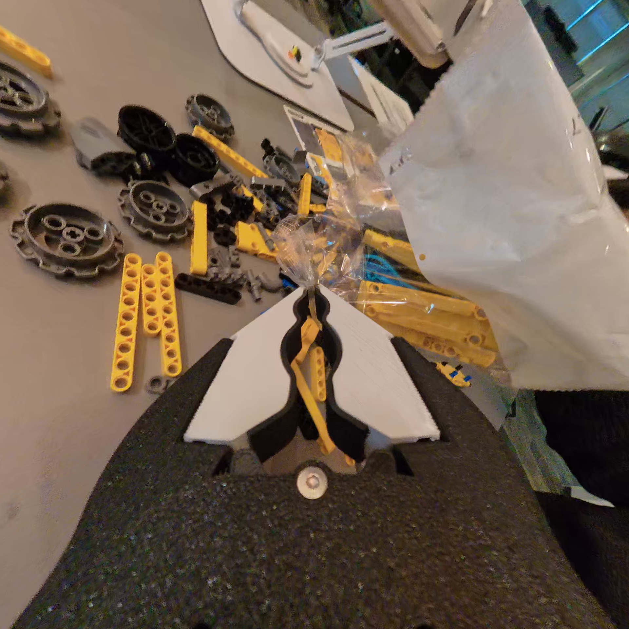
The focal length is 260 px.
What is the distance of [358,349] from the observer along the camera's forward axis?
91mm

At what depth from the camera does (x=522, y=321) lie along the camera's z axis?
11.5cm

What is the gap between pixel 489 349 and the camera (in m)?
0.143

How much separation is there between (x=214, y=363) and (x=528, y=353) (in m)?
0.137

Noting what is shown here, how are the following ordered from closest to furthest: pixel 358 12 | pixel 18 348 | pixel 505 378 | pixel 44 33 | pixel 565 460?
pixel 18 348
pixel 505 378
pixel 44 33
pixel 565 460
pixel 358 12

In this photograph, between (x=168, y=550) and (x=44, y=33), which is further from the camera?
(x=44, y=33)

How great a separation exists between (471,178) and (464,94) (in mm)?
27

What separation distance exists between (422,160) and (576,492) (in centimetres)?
319.8

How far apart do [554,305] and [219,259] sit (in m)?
0.175

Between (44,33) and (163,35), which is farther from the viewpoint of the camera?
(163,35)

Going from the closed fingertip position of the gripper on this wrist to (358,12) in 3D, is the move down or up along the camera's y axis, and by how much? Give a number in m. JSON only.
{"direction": "up", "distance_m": 4.624}

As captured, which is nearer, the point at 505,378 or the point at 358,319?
the point at 358,319

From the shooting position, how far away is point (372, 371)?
0.270ft

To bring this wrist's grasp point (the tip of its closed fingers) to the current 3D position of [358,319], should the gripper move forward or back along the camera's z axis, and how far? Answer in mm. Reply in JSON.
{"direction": "back", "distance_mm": 46}

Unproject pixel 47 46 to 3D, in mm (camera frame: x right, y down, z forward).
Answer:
(-162, -163, 161)

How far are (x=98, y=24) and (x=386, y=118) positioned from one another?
0.541 meters

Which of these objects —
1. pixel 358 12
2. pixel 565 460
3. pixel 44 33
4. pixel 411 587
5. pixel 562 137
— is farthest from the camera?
pixel 358 12

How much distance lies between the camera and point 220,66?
26.4 cm

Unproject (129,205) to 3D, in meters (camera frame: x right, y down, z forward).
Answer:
(-0.102, -0.060, 0.146)

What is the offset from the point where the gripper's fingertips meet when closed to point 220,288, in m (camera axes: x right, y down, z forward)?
(-0.059, -0.002, 0.014)

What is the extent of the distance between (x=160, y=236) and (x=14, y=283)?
6.5 centimetres

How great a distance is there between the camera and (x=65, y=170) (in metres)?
0.142

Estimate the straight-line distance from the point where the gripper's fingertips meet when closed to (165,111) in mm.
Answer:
186

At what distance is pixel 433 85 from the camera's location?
1.788m

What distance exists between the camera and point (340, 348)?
0.093 metres

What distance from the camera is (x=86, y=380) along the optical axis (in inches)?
4.61

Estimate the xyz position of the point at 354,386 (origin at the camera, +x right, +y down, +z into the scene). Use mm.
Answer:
(12, 21, 77)
